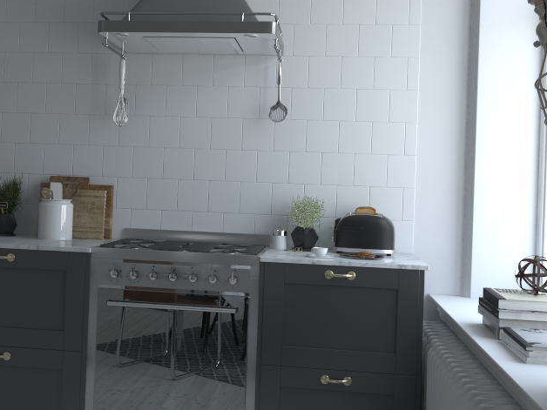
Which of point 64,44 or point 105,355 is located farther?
point 64,44

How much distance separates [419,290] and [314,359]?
1.78 feet

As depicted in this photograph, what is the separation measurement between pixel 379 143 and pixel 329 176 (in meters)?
0.30

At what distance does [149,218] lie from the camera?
13.4ft

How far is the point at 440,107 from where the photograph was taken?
398cm

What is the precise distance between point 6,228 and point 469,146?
2.42m

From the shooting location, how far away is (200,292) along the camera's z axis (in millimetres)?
3468

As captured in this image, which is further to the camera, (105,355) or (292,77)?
(292,77)

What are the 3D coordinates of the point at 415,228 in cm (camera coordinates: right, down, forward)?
(72, 12, 400)

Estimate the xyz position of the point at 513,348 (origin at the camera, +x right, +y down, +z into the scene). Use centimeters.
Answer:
(78, 47, 260)

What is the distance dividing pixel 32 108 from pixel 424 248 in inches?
87.1

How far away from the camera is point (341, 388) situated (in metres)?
3.42

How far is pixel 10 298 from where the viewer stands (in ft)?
11.6

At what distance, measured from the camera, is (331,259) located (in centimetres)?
345

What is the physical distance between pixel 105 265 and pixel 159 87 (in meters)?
1.09

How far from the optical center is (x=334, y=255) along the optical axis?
369cm

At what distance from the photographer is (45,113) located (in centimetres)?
412

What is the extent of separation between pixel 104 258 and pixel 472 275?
1796 millimetres

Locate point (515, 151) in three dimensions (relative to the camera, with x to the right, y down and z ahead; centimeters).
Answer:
(118, -26, 388)

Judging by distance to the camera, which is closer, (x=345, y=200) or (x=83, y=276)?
(x=83, y=276)

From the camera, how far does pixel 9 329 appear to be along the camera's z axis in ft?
11.6
